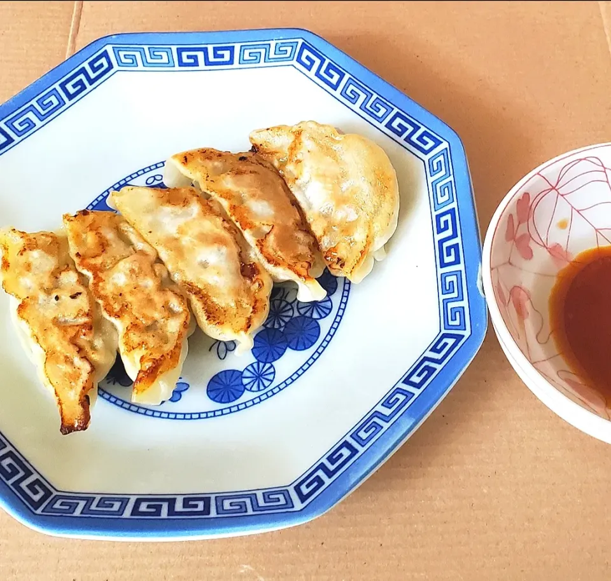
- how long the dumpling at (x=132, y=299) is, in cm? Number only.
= 8.2
